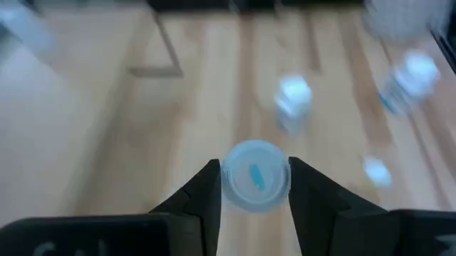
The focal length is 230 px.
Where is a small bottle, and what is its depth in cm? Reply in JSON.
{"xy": [254, 176], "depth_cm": 10.0}
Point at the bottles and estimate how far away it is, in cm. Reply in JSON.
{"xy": [293, 99], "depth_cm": 32.5}
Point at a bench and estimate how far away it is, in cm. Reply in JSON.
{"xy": [104, 127], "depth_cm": 43.0}
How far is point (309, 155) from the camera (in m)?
0.362
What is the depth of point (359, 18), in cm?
52.2
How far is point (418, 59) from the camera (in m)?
0.336
